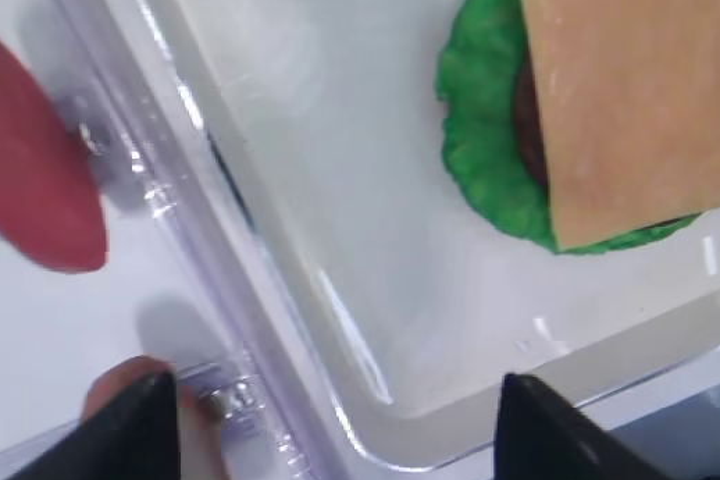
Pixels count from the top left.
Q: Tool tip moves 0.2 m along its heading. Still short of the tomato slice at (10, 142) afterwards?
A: No
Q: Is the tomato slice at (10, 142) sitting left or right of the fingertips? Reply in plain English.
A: To reach the tomato slice at (10, 142), the hand has to go left.
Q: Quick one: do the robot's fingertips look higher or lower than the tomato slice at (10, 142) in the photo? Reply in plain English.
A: In the photo, the robot's fingertips appear lower than the tomato slice at (10, 142).
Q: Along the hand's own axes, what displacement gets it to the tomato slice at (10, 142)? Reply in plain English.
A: The TCP reaches the tomato slice at (10, 142) after a tool-frame translation of 0.085 m left, 0.029 m up and 0.075 m forward.
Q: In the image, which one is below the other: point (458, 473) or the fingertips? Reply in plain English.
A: In the image, point (458, 473) is below the fingertips.
